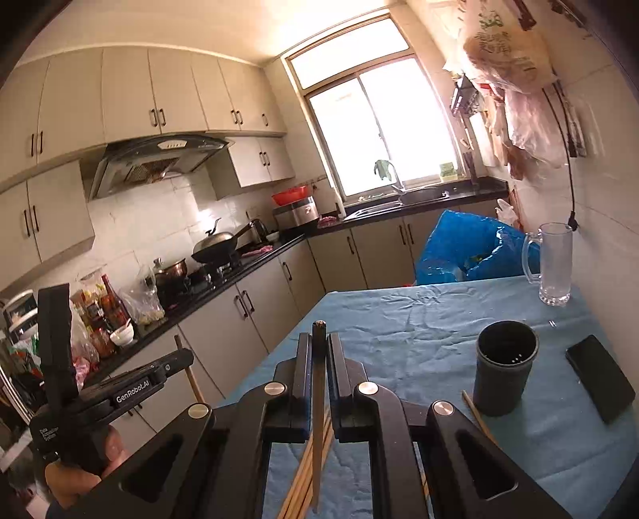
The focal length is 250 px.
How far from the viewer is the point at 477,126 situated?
1091mm

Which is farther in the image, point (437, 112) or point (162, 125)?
point (437, 112)

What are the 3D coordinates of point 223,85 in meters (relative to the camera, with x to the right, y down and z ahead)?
(-0.714, -1.485, 1.377)

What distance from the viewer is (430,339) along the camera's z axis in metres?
0.405

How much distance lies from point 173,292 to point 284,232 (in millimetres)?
1000

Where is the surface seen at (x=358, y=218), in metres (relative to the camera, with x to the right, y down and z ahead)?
(0.291, -0.394, 1.611)

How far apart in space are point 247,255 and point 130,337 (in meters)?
0.969

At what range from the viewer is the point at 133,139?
86.7 centimetres

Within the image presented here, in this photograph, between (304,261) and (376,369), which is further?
(304,261)

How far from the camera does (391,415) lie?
60 millimetres

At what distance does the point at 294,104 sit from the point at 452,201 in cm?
166.5

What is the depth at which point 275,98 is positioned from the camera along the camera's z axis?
6.262 ft

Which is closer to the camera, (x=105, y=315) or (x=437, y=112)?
(x=105, y=315)

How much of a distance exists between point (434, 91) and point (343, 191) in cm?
126.7

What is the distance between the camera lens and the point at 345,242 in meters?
1.669

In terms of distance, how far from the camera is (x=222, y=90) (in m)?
1.374

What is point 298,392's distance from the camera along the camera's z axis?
76 millimetres

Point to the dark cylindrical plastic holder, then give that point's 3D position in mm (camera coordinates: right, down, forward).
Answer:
(505,367), at (195, 93, 181)

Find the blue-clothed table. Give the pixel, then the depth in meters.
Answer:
(399, 319), 0.502 meters
